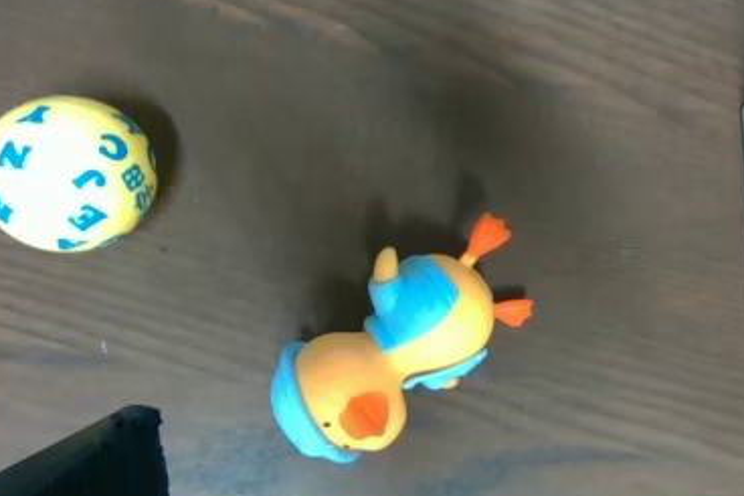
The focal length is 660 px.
Would someone who claims the ball lies right of the image centre be mistaken?
Options: yes | no
yes
To tow the ball closer to the centre of the photo, which side of it should the rope be tied to, right or left?
Options: left | right
right
